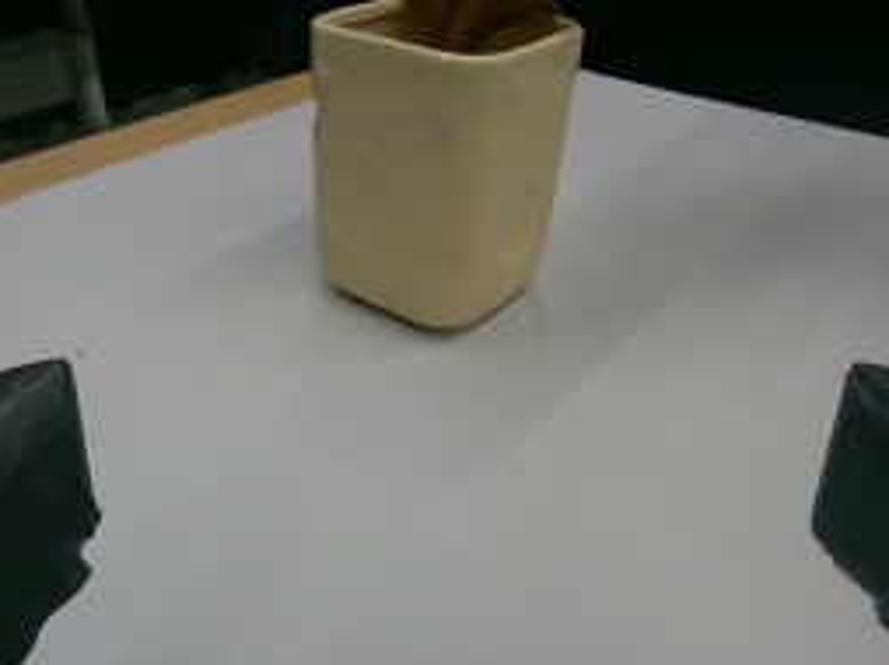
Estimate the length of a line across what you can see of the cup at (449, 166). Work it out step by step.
Real size ~ 9.6 cm
Edge pixels: (316, 166), (558, 166)
Size in pixels = 558 - 316 = 242 px
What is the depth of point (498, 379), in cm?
29.9
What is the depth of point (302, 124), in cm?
50.6
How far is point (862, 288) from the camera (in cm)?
36.5
